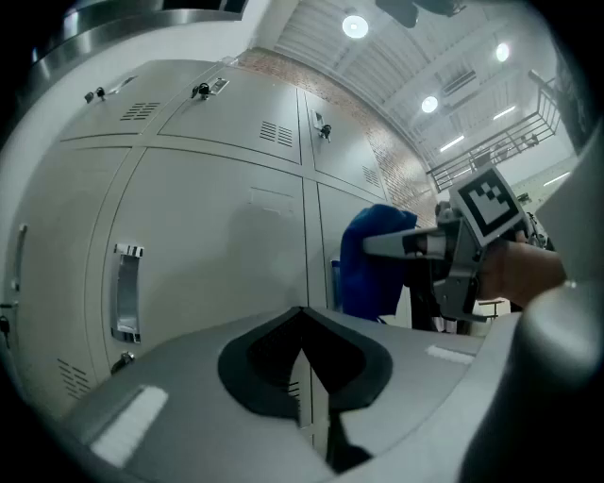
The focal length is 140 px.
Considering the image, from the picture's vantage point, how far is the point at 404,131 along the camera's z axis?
3.220 meters

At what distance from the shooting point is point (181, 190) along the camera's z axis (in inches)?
5.79

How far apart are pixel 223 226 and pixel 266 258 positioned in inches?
2.69

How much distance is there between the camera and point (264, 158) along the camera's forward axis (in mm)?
220

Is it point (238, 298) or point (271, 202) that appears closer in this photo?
point (238, 298)

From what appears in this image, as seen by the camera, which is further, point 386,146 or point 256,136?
point 386,146

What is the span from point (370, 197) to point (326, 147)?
6.66 inches

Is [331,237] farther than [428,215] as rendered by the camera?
No

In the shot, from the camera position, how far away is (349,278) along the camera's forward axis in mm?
178

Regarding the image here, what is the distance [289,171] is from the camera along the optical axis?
236 mm

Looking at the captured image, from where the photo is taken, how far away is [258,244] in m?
0.179

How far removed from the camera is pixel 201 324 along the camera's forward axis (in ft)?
0.407

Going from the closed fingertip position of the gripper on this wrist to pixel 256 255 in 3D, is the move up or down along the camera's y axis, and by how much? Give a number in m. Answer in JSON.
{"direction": "up", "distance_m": 0.034}

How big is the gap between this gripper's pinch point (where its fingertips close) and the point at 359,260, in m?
0.101

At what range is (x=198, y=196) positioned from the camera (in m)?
0.157

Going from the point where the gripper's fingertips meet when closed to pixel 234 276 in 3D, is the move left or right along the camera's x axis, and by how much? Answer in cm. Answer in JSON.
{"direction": "left", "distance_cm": 8.8}

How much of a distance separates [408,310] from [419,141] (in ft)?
18.930

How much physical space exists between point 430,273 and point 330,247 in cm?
14.9

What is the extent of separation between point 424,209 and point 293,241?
3227 millimetres

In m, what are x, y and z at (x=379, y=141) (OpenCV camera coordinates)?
(1.418, -1.825, 2.125)

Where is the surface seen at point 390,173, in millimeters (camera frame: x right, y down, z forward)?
(1323, -1014, 1844)

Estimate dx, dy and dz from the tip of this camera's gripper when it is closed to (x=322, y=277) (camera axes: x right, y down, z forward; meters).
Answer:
(0.022, 0.004, 0.100)

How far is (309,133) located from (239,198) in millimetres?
258

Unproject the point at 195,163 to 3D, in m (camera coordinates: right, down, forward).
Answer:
(-0.154, -0.110, 0.163)

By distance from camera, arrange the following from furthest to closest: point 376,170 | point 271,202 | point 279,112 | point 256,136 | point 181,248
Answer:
point 376,170 > point 279,112 > point 256,136 > point 271,202 > point 181,248

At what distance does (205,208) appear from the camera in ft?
0.517

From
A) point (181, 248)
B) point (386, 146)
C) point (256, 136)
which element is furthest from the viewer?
point (386, 146)
